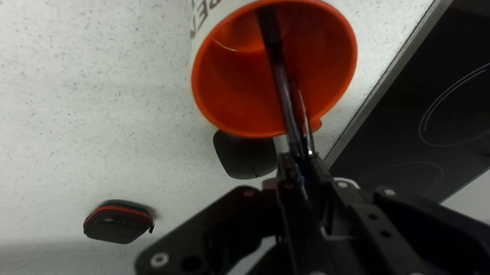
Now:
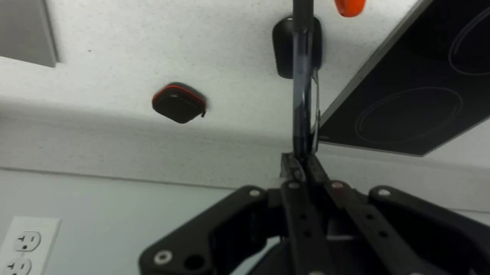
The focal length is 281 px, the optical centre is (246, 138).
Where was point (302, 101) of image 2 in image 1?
moved
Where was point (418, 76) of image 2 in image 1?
[390, 155]
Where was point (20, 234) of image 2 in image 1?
out of view
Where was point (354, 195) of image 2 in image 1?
on the gripper
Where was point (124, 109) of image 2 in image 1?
[53, 234]
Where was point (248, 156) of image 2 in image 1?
hidden
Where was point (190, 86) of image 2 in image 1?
[129, 201]
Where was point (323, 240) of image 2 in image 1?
on the gripper
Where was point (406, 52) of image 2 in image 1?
[372, 136]
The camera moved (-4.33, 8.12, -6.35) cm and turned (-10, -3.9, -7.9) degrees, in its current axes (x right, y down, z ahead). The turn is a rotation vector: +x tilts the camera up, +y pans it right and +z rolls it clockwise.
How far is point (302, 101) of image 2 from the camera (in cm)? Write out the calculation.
Same point in image 1: it moved, so can't triangulate
Estimated depth ≈ 16.1 cm
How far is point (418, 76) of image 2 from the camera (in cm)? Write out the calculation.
Same point in image 1: (390, 155)
Lens distortion: small
With the camera's turn undone = (390, 155) rotated by (10, 3.9, 7.9) degrees = (414, 127)
Shift in y = 127 − 76 = 51 px
Pixels from centre = 127 − 138 = -11 px
Depth = (focal length × move down − pixels from centre × move ahead) / shift = (281 × 8.12 − (-11) × (-6.35)) / 51 = (2281.72 − 69.85) / 51 = 2211.87 / 51 = 43.4 cm
